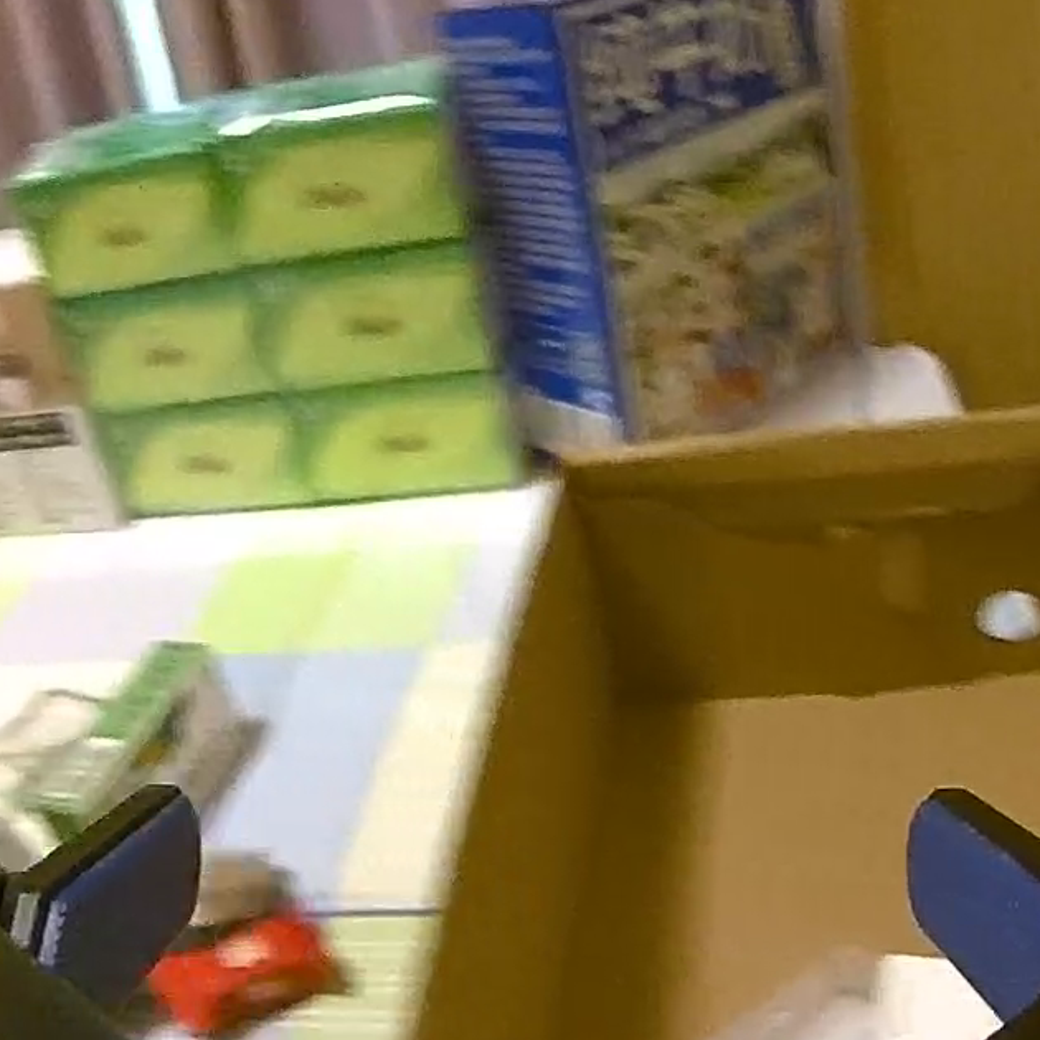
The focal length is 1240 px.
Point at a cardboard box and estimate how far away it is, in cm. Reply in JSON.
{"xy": [755, 666], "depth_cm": 51.8}
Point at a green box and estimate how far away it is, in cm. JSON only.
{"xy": [370, 316], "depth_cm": 67.5}
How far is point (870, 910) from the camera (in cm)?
42.1
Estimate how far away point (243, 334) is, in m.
0.69
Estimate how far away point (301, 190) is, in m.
0.64
